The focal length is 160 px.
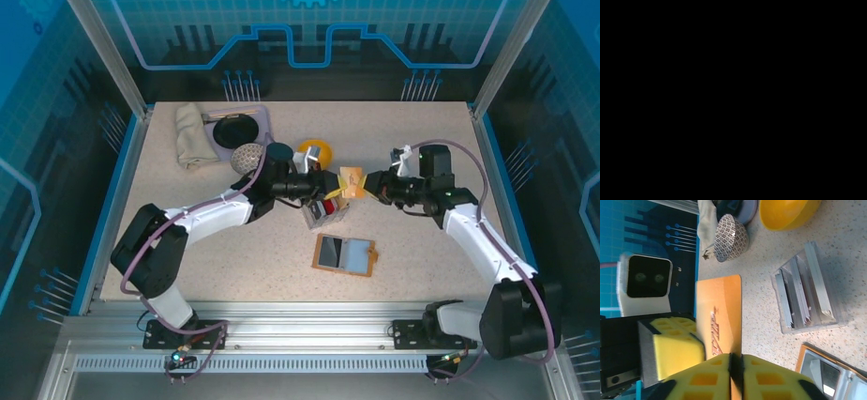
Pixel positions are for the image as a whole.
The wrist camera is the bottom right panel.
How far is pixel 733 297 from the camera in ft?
0.29

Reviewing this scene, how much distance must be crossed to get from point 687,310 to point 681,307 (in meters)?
0.03

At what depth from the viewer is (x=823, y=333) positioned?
24.9 cm

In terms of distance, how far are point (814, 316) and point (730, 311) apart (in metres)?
0.17

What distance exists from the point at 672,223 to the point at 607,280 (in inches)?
14.81

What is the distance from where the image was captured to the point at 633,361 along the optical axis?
15.2cm

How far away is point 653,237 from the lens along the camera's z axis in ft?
2.40

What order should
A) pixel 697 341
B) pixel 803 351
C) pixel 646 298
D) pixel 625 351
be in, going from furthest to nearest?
pixel 803 351, pixel 646 298, pixel 625 351, pixel 697 341

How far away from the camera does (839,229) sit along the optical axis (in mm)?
232

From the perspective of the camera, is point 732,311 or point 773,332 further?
point 773,332

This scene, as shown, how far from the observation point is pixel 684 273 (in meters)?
0.81

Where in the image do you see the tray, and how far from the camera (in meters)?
(808, 289), 0.217 meters

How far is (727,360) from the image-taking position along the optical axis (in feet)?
0.26

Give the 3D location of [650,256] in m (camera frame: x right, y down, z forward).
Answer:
(-0.084, -0.045, 0.163)

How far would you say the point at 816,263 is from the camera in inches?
6.96

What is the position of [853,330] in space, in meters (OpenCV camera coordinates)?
(0.158, 0.038, 0.213)

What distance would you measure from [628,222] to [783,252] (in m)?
0.69

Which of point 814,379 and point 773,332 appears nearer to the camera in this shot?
point 814,379
